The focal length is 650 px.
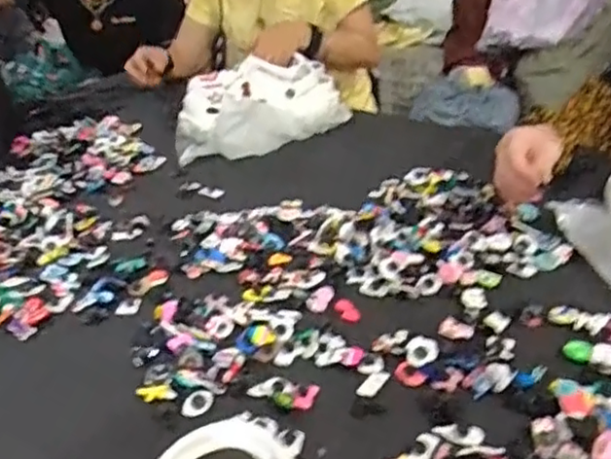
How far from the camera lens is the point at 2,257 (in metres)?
0.789

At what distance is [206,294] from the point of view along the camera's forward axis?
2.272ft

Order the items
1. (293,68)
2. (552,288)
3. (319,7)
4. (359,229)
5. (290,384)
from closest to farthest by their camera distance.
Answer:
(290,384), (552,288), (359,229), (293,68), (319,7)

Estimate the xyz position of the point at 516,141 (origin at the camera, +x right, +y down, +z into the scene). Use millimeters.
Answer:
(237, -99, 728)

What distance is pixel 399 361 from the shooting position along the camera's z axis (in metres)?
0.579

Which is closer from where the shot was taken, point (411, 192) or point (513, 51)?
point (411, 192)

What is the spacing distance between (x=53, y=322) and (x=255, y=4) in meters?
0.944

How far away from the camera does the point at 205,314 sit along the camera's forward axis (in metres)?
0.652

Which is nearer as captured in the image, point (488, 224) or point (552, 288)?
point (552, 288)

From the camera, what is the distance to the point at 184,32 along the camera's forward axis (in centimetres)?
148.9

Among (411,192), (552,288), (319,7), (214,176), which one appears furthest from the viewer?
(319,7)

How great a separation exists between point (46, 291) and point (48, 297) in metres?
0.012

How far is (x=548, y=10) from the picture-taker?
2.581 metres

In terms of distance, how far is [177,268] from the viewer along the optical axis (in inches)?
29.44

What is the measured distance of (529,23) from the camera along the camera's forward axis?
255.4cm

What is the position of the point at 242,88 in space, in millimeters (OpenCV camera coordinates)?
(-106, -237, 1090)

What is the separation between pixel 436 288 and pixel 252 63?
631 millimetres

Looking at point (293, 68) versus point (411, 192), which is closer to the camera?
point (411, 192)

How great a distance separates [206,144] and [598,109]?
59.5 cm

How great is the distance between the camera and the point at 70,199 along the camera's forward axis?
3.064 feet

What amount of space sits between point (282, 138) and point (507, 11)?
6.278 ft

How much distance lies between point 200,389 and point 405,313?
0.218 metres

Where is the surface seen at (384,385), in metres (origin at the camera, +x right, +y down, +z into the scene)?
(0.068, 0.134, 0.554)
